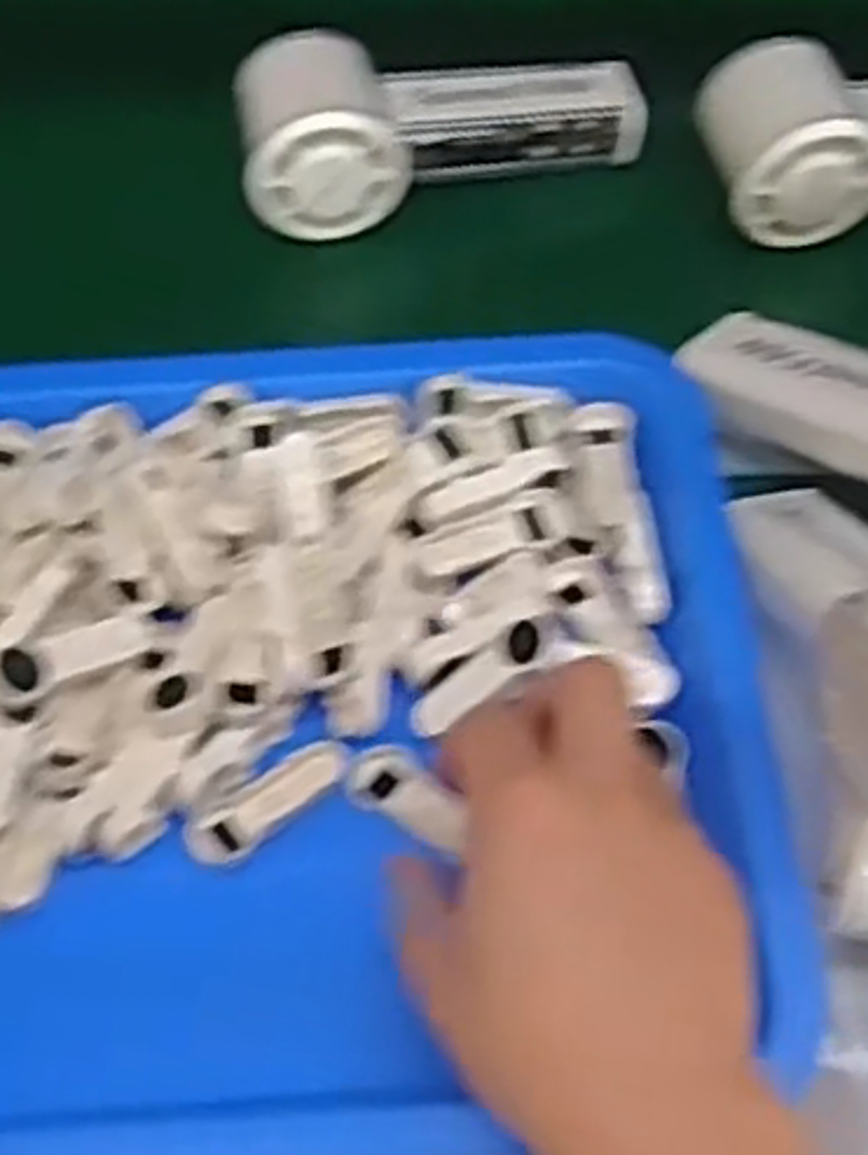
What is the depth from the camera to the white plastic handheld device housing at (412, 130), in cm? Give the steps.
Edge pixels: (238, 130), (647, 130)
Real size parallel to the image plane ≈ 15.9 cm
Size in pixels = 647 − 238 = 409 px
Focal length ≈ 1410 px
Distance from the camera = focal length × real size / size in pixels = 1410 × 15.9 / 409 = 54.8 cm
